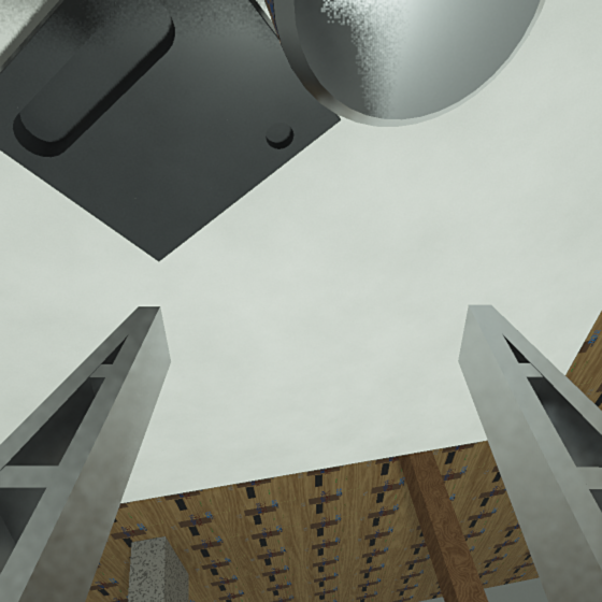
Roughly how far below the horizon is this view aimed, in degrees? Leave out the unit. 44
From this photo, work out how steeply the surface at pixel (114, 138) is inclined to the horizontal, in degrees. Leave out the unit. 0
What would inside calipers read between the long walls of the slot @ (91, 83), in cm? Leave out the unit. 2
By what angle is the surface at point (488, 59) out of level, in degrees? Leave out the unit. 0
